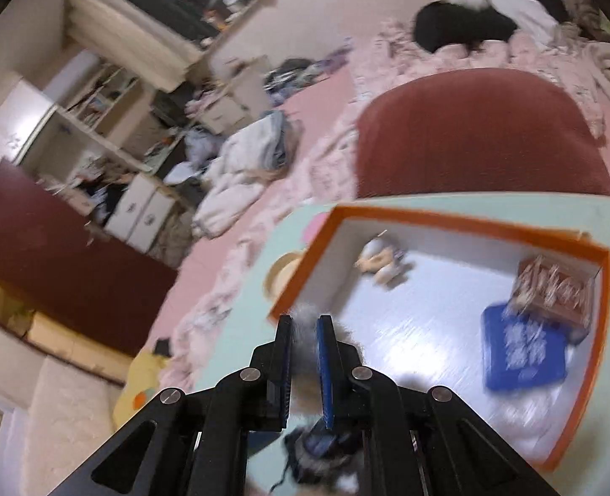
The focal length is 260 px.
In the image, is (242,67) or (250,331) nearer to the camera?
(250,331)

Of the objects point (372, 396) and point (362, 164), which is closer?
point (372, 396)

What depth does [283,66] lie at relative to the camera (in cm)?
124.3

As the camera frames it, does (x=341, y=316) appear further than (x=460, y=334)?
Yes

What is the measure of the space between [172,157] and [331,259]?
78.08 inches

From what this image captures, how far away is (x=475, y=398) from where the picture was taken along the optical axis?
13.7 centimetres

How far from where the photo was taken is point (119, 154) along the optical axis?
1491 mm

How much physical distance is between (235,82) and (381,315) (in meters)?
1.473

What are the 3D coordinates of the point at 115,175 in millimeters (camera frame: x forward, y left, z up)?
(1639, 1519, 605)

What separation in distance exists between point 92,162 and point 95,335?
137.1cm

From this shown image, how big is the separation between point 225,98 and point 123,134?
1.292 metres

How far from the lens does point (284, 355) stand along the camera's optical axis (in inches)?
3.63

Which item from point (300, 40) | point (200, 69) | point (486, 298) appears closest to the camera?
point (486, 298)

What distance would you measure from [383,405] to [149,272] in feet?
6.027

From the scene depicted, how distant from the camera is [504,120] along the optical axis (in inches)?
7.43

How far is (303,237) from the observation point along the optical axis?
0.373 metres

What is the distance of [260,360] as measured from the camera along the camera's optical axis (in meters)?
0.089

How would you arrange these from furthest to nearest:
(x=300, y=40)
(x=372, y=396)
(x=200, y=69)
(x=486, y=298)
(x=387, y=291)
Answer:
(x=200, y=69)
(x=300, y=40)
(x=387, y=291)
(x=486, y=298)
(x=372, y=396)

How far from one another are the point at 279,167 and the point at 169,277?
126.8 cm

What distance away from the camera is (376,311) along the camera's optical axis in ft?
0.783

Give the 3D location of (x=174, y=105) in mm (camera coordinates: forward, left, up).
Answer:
(1737, 1073, 1202)

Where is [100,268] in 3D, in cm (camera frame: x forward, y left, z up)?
(129.3, 131.1, -11.7)

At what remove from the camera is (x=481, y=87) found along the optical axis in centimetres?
20.4
